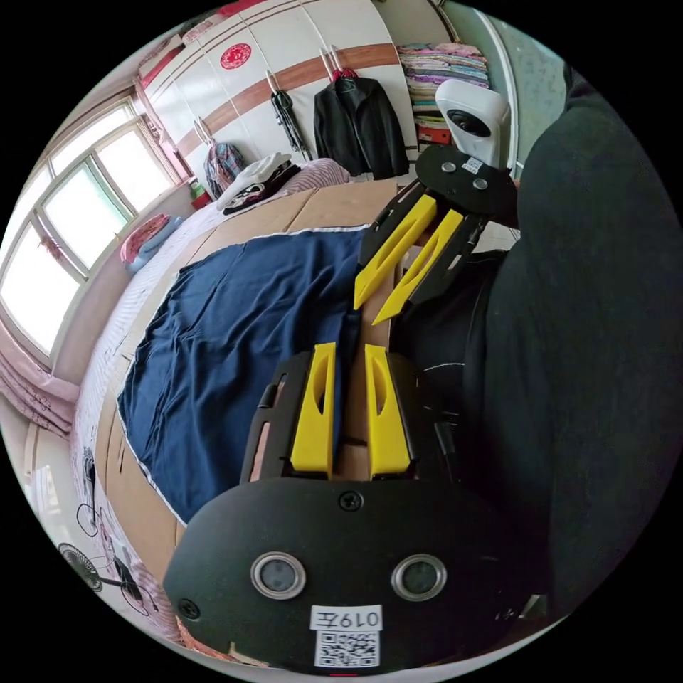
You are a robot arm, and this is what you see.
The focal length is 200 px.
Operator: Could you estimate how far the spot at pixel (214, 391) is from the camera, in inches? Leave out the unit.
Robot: 10.4
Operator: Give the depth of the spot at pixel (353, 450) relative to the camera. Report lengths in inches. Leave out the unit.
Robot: 7.7
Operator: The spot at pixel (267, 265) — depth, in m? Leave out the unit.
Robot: 0.379
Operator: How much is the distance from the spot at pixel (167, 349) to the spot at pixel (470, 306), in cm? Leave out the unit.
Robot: 57.9
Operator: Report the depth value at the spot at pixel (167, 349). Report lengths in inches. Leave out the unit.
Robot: 14.4
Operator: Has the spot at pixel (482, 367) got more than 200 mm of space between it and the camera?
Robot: no
